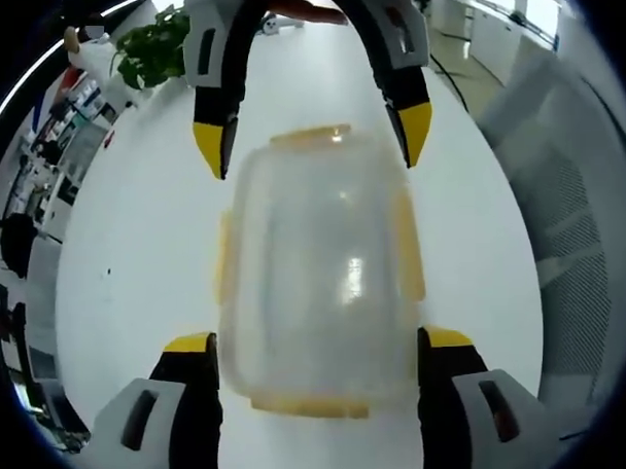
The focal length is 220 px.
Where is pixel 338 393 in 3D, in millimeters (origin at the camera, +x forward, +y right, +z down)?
(138, 19, 125)

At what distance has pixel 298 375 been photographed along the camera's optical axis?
15.1 centimetres

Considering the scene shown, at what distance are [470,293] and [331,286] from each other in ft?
0.40

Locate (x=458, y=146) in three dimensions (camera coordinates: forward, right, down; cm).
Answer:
(19.8, 16.9, -10.2)

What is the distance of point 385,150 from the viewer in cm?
21.2

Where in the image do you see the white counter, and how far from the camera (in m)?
(137, 251), 0.240 m

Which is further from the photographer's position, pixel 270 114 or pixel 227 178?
pixel 270 114

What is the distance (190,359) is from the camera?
7.2 cm

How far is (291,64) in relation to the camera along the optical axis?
332 millimetres

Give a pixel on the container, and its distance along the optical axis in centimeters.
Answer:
[317, 267], 17.6 centimeters

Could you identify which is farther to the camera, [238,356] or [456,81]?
[456,81]

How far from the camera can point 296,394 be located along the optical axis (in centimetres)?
14.4

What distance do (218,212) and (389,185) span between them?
181 millimetres

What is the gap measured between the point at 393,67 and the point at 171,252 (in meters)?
0.28

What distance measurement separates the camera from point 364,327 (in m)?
0.15

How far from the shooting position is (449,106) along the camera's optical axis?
0.22m

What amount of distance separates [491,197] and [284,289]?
226 millimetres

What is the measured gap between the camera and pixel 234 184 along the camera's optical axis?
237 millimetres

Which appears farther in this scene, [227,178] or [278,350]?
[227,178]
